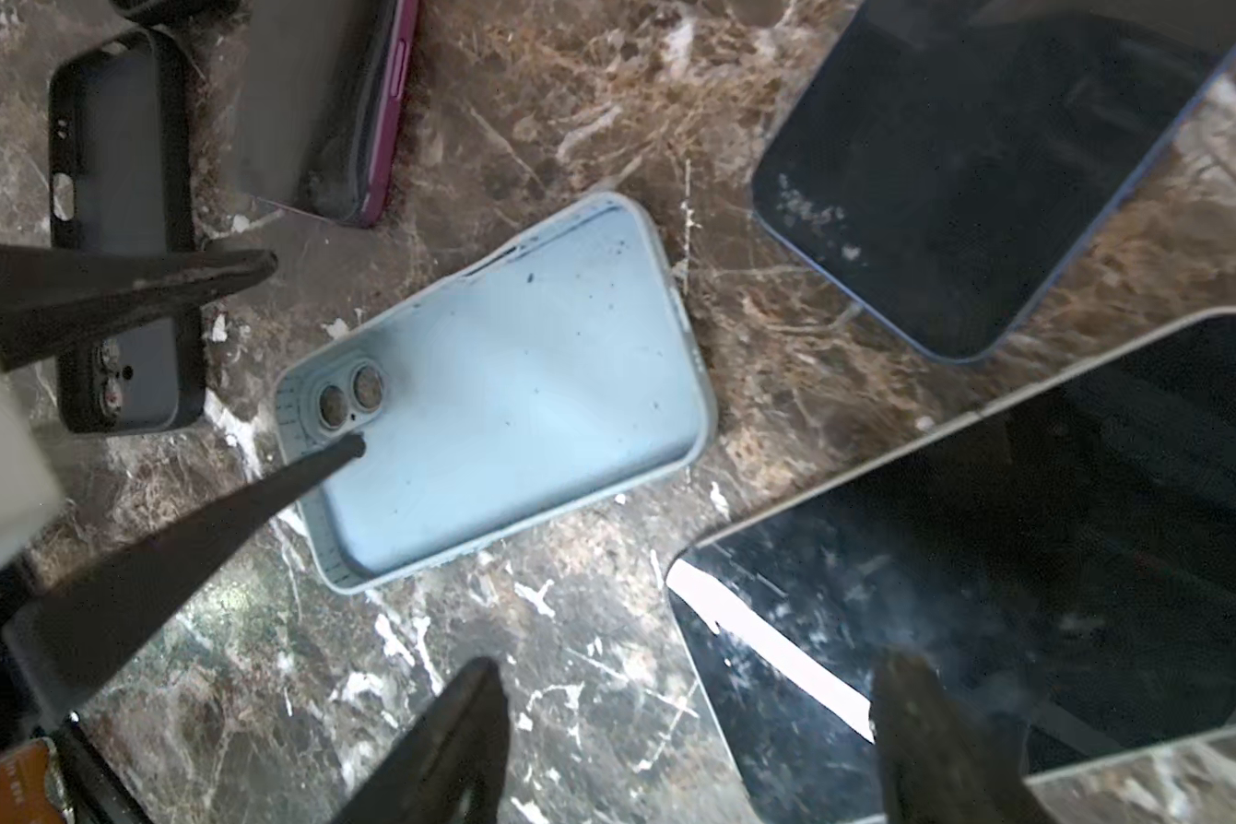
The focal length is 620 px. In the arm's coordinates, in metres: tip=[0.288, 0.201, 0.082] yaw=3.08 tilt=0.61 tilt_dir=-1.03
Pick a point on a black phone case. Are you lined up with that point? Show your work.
Black phone case: at (117, 91)
Where the gripper would land if lowered straight down: (780, 555)
Error right in the image ~ -0.284 m
Error up in the image ~ 0.150 m
Image right, in the arm's axes = (cos(yaw), sin(yaw)) = (cos(3.08), sin(3.08)) = (-0.998, 0.062)
Image up, in the arm's axes = (-sin(yaw), cos(yaw)) = (-0.062, -0.998)
Move = error right * image right + error up * image up = -0.284 * (-0.998, 0.062) + 0.150 * (-0.062, -0.998) = (0.274, -0.167) m
Target = tip + move = (0.288, 0.201) + (0.274, -0.167) = (0.562, 0.034) m
Length of the move = sqrt(0.274**2 + (-0.167)**2) = 0.321 m
Lined up (within 0.02 m)? 0.321 >= 0.02, so no
